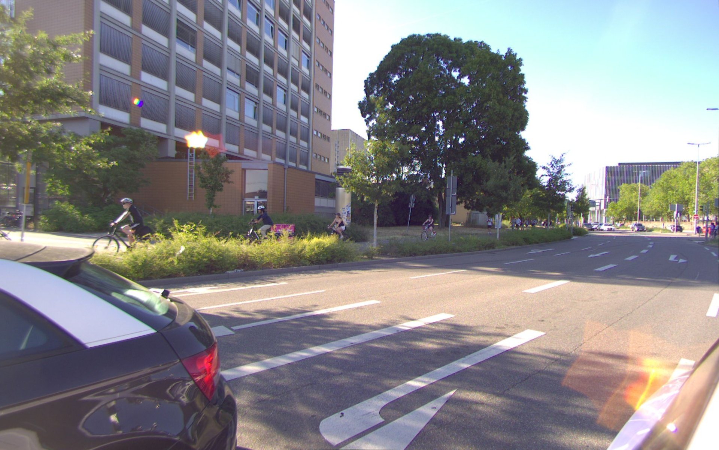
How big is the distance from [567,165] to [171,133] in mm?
33925

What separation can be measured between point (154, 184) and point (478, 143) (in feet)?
88.1

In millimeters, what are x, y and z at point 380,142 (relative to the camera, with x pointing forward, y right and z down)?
(14178, 979, -2863)

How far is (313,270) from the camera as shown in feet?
36.3

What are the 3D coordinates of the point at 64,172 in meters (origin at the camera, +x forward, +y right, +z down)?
(23.09, -18.02, -2.86)

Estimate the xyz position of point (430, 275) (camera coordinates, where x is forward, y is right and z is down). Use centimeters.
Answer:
(1048, 212, 149)

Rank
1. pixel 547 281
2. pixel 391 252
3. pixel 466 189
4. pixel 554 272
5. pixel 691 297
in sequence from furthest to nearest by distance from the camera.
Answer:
pixel 466 189 → pixel 391 252 → pixel 554 272 → pixel 547 281 → pixel 691 297

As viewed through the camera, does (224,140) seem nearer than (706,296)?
No

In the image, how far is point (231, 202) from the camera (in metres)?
27.3

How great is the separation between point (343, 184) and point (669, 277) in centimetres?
1047

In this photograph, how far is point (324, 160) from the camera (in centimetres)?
6348

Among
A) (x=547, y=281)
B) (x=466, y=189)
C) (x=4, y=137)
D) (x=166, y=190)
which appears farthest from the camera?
(x=466, y=189)

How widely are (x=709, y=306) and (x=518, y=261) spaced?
7.82 meters

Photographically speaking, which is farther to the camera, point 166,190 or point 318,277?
point 166,190

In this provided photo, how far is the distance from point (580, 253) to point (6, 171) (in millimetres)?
64169

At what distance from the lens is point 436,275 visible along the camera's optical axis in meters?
10.4

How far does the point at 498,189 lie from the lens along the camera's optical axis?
22416 millimetres

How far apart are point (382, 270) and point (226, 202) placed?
63.5 ft

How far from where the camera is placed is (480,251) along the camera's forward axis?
19059 millimetres

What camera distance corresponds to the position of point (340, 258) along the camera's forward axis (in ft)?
43.5

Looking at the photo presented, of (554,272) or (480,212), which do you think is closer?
(554,272)

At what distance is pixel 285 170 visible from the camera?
27.9 metres

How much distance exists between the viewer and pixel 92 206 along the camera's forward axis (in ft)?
79.6
